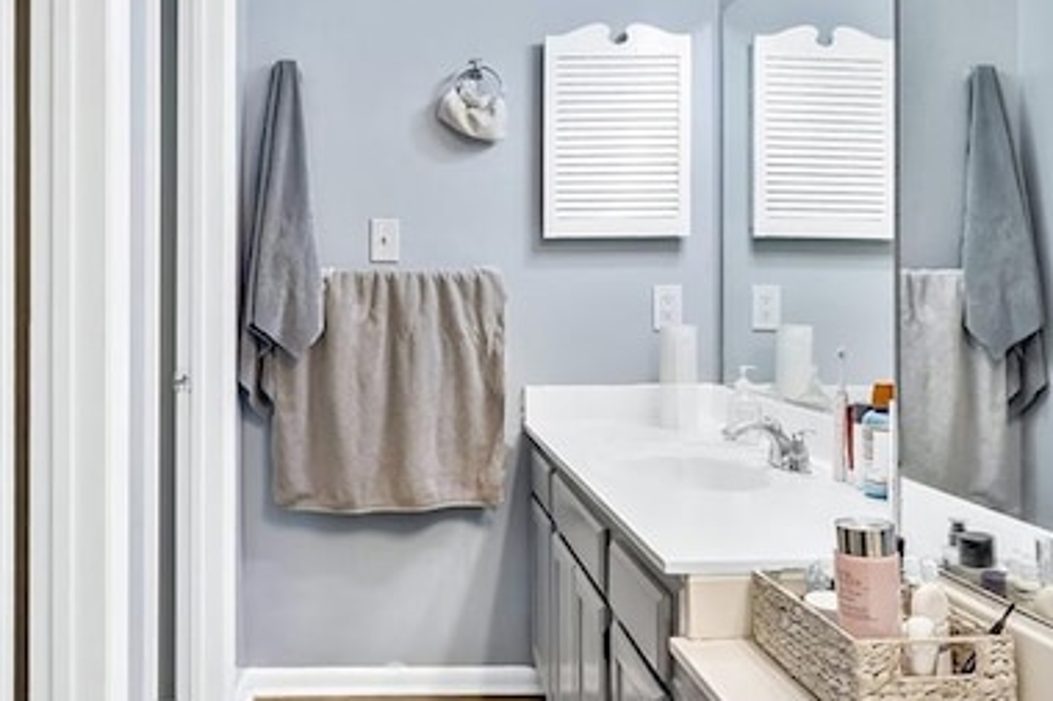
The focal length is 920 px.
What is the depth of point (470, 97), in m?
2.62
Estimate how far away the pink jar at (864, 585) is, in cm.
111.4
